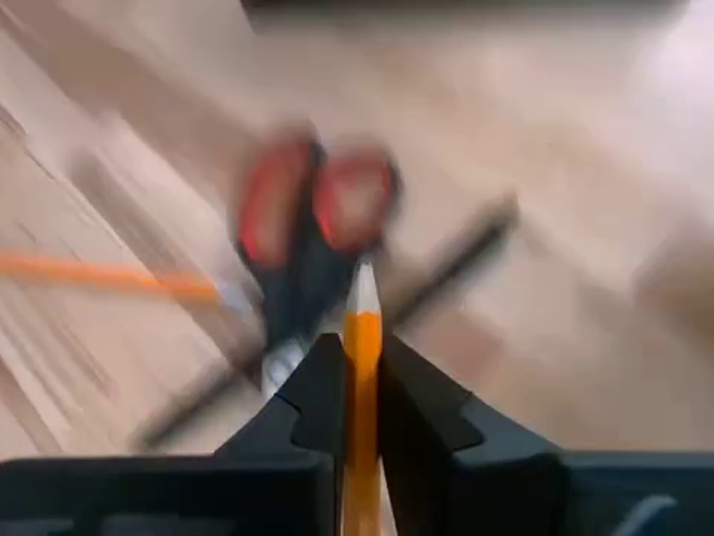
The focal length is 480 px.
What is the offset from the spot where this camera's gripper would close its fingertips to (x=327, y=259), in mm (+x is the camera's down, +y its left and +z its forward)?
(-23, 15, 107)

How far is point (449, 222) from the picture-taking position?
0.703ft

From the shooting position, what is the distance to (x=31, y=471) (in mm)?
33

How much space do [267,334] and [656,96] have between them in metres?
0.195

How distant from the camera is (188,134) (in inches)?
9.79

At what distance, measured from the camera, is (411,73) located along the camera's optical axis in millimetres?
235

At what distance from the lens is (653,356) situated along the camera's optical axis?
189mm

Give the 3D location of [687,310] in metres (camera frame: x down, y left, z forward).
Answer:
(0.016, -0.124, 0.191)

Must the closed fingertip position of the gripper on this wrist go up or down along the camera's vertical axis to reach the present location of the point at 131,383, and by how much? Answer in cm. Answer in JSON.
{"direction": "down", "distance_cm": 3.5}

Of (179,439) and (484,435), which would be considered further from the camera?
(179,439)

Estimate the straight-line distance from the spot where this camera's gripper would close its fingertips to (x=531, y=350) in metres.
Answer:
0.110

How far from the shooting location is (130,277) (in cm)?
23.3

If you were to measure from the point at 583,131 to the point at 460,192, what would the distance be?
2.26 inches

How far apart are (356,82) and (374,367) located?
0.601ft

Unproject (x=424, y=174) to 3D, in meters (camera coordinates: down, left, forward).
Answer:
(-0.042, -0.030, 0.221)

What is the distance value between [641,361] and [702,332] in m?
0.024

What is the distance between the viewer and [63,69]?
276 mm

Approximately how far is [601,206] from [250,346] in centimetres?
16.0

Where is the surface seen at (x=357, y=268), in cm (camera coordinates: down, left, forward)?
(0.0, 0.0, 21.4)

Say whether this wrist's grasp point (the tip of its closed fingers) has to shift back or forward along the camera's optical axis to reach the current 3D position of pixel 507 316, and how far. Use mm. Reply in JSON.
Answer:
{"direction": "forward", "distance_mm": 91}

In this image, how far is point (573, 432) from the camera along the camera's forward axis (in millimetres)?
187

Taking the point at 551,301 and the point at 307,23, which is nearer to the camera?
the point at 551,301

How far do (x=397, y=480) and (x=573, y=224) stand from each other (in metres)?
0.158

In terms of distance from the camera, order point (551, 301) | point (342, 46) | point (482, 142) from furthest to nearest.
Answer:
point (342, 46) > point (482, 142) > point (551, 301)

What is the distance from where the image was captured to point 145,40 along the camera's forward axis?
0.270 m

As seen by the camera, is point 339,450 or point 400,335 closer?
point 339,450

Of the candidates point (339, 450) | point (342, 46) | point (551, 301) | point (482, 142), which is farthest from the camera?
point (342, 46)
